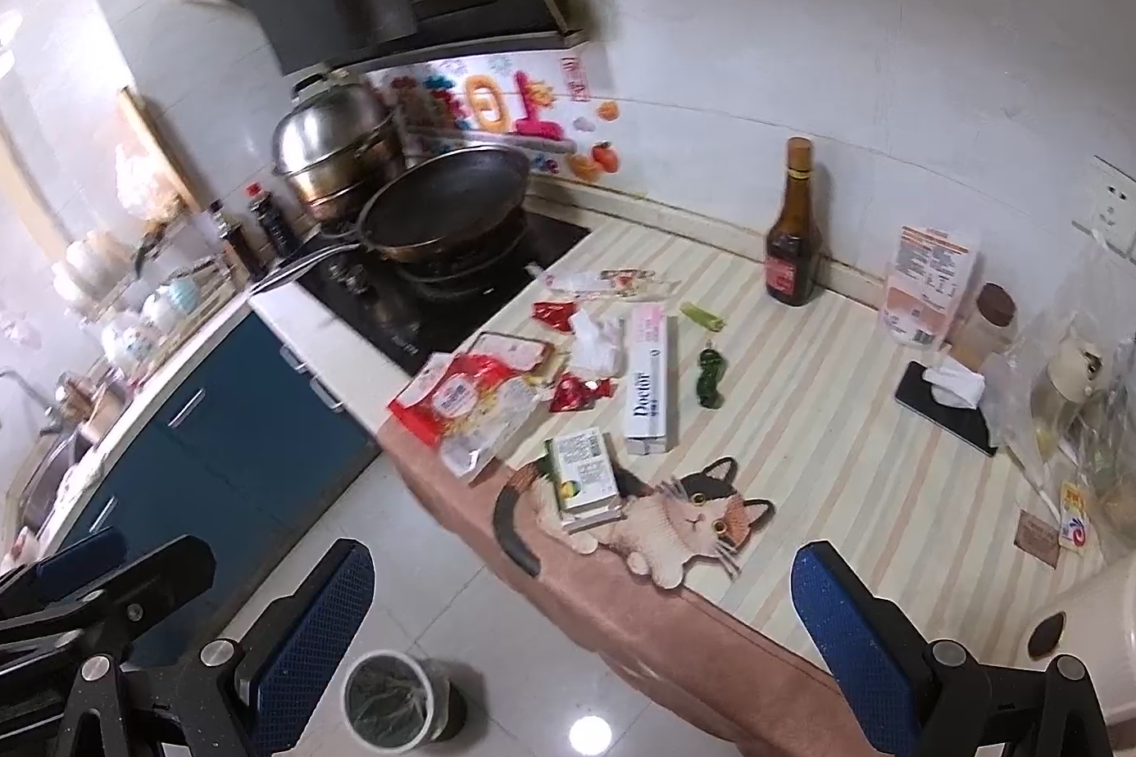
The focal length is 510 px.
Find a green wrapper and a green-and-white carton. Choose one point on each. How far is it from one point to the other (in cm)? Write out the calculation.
Green wrapper: pixel (712, 378), depth ≈ 60.2 cm
Green-and-white carton: pixel (584, 478), depth ≈ 53.4 cm
Difference in the image plane ≈ 19.1 cm
Depth difference = 60.2 - 53.4 = 6.8 cm
Straight-line distance = √(difference in the image plane² + depth difference²) = √(19.1² + 6.8²) = 20.3 cm
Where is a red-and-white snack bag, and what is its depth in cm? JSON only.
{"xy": [466, 401], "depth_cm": 65.5}
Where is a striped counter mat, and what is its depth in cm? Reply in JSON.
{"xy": [815, 409], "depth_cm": 55.2}
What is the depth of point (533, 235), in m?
0.868
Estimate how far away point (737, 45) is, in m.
0.481
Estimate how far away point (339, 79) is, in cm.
95.1
